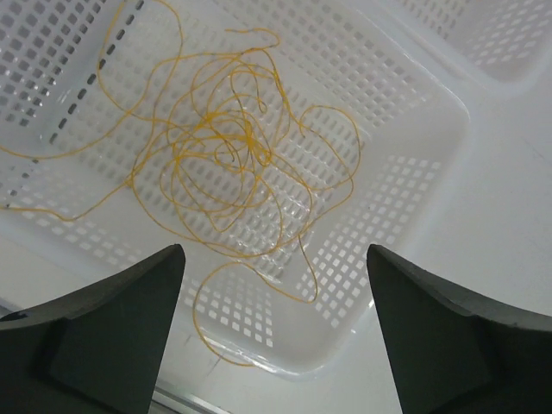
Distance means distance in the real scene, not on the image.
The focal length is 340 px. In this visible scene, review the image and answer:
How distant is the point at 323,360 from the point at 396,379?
0.548 ft

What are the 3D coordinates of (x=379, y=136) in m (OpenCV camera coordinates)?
(0.103, -0.077, 0.344)

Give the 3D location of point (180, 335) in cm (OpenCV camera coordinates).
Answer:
(-10.0, 12.7, 34.8)

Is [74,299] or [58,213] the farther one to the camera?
[58,213]

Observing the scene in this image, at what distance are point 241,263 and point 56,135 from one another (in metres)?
0.207

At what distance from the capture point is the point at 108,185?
31.4 cm

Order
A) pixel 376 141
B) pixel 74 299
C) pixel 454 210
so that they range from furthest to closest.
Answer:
pixel 454 210
pixel 376 141
pixel 74 299

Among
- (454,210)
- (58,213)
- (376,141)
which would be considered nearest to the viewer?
(58,213)

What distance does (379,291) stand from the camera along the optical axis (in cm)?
13.4

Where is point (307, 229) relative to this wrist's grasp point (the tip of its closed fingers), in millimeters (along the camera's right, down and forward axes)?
(32, 1, 203)

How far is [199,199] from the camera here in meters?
0.330

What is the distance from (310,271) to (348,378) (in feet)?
0.479

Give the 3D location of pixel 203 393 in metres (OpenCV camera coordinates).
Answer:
(-0.080, 0.195, 0.361)

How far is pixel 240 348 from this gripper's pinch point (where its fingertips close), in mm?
132

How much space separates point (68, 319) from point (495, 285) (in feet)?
1.515

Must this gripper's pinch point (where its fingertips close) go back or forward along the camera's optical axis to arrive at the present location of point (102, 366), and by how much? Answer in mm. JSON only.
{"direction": "back", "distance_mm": 68}

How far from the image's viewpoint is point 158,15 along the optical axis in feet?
1.002

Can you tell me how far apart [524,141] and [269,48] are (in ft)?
1.033

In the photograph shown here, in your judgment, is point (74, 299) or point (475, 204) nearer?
point (74, 299)

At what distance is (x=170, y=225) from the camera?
0.329 meters

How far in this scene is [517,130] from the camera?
38.9 cm

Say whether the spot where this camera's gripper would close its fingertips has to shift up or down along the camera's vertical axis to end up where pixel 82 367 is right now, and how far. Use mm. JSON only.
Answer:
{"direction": "down", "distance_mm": 17}

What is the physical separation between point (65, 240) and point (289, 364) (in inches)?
7.32

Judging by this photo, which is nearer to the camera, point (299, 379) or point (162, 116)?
point (299, 379)

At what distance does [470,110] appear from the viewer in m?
0.262

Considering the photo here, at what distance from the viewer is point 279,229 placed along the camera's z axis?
348 mm

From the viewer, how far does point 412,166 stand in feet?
0.982
